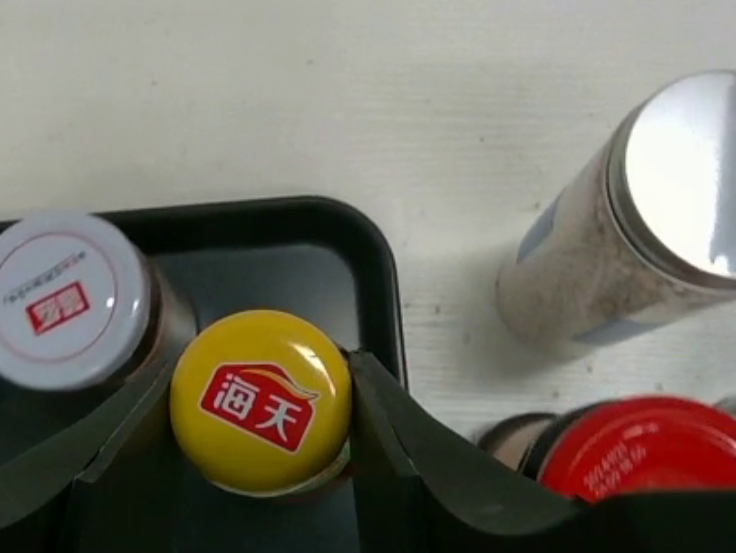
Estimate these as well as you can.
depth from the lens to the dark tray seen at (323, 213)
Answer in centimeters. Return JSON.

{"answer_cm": 31.8}

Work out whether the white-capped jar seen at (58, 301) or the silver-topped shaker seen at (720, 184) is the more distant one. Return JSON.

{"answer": "white-capped jar"}

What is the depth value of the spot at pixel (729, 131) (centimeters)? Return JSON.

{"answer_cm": 19.4}

